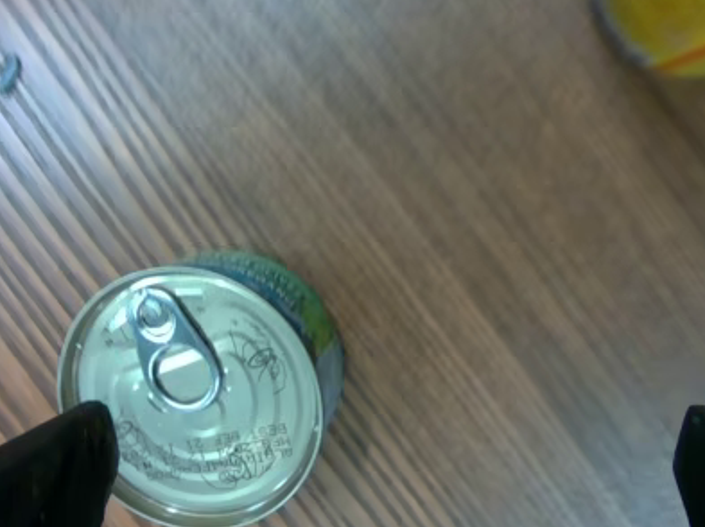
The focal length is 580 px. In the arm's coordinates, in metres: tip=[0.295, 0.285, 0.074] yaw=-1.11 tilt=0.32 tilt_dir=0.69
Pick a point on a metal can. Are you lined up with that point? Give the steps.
Metal can: pixel (205, 346)
Spot straight below the gripper: (418, 301)
Offset right in the image ≈ -0.048 m
Offset up in the image ≈ -0.001 m
Image right, in the arm's axes = (cos(yaw), sin(yaw)) = (cos(-1.11), sin(-1.11)) = (0.445, -0.896)
Image up, in the arm's axes = (-sin(yaw), cos(yaw)) = (0.896, 0.445)
Move = offset right × image right + offset up × image up = -0.048 × (0.445, -0.896) + (-0.001) × (0.896, 0.445) = (-0.022, 0.043) m
Target = tip + move = (0.295, 0.285) + (-0.022, 0.043) = (0.273, 0.328) m
Length of the move = √((-0.022)² + 0.043²) = 0.048 m
Lined up (within 0.02 m)? 0.048 ≥ 0.02, so no
